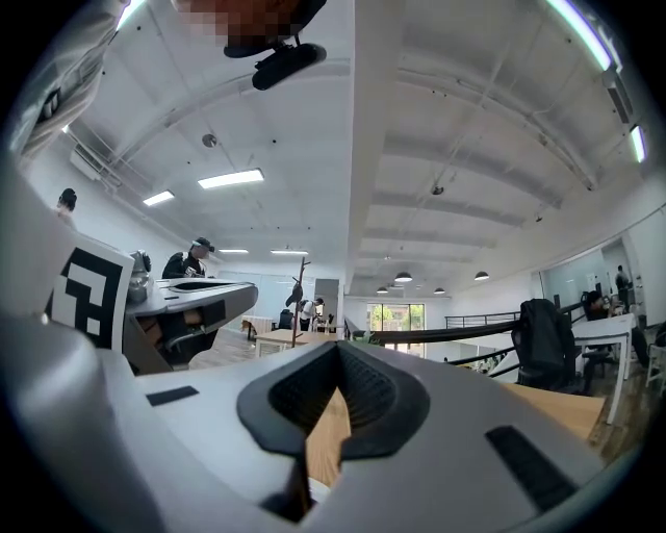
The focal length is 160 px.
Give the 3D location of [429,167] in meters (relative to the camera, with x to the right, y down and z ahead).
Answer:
(1.671, -1.766, 2.333)

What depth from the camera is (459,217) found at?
342.0 centimetres

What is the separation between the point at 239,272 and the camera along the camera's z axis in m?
5.82

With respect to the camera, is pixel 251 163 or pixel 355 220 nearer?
pixel 355 220

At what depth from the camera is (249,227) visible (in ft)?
15.89

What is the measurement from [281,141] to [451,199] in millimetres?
3708

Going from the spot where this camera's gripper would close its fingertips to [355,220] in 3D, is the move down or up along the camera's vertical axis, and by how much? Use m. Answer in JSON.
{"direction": "up", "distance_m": 0.555}

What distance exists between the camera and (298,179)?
2.99 m

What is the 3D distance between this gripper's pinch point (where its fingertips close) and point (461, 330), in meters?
1.20

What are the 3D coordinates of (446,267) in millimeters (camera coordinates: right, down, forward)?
(4352, 84, 5477)

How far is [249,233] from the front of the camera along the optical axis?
525.2 centimetres

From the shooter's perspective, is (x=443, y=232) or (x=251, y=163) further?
(x=443, y=232)

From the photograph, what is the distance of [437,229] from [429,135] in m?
2.95

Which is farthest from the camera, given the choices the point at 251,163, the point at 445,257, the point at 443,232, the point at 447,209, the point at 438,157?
the point at 445,257

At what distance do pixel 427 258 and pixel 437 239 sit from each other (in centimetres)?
106.1

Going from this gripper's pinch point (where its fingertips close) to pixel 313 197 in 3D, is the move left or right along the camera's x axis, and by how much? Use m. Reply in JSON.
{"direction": "left", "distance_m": 0.526}

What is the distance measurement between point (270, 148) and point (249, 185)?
1.22 m

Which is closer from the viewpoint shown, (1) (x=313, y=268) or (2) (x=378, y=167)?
(2) (x=378, y=167)

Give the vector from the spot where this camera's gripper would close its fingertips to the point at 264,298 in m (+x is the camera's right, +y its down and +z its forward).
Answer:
(-2.624, 1.173, 5.316)

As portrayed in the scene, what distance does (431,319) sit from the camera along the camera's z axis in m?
5.38

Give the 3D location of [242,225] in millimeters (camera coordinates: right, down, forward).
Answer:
(-3128, -1323, 4737)

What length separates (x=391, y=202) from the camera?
331.9 cm

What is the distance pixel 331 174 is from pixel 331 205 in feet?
3.17

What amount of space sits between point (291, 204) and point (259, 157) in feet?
4.75

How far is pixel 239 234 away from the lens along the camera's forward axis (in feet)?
17.38

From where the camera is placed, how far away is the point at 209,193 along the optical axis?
3.21 metres

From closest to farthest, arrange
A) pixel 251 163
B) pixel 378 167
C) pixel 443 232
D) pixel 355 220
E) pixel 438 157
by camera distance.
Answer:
pixel 378 167 < pixel 355 220 < pixel 438 157 < pixel 251 163 < pixel 443 232
